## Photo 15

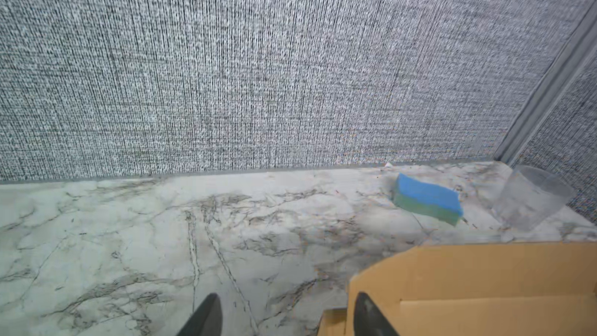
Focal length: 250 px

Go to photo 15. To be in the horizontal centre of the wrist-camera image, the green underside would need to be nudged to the left.
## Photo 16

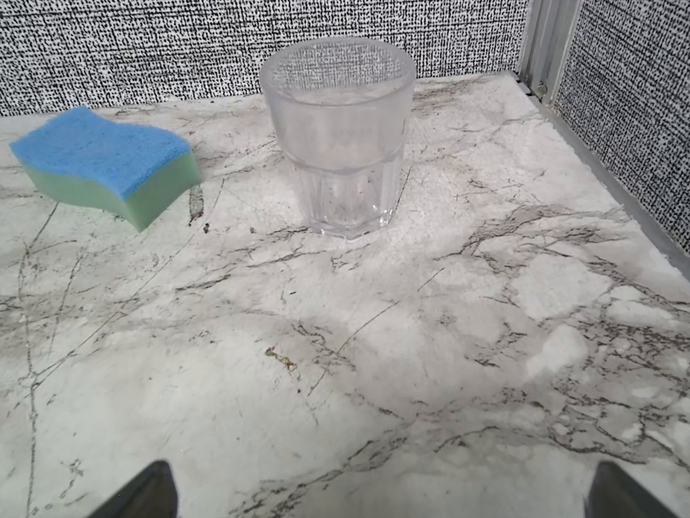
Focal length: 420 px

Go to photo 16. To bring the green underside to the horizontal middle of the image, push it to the right.
